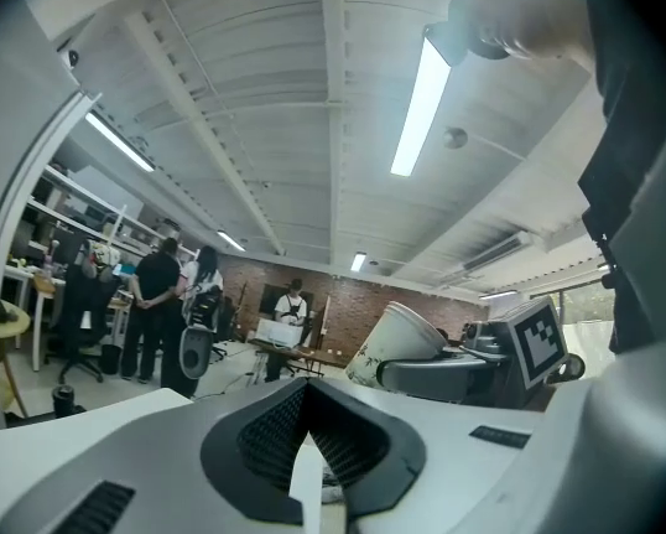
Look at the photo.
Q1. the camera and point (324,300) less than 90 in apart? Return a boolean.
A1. false

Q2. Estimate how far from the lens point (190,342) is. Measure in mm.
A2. 1297 mm

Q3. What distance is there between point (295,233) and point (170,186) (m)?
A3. 2.838 m

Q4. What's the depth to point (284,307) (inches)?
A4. 107.5 in

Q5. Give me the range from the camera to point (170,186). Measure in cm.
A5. 268.8 cm

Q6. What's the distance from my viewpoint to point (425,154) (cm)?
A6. 175.8 cm

